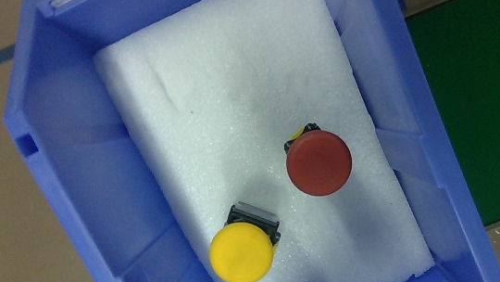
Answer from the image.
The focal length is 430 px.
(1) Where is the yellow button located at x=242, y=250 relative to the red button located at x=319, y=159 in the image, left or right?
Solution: Left.
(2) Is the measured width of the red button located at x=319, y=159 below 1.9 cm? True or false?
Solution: False.
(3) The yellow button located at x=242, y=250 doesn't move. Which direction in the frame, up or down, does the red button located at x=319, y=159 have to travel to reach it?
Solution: Down.
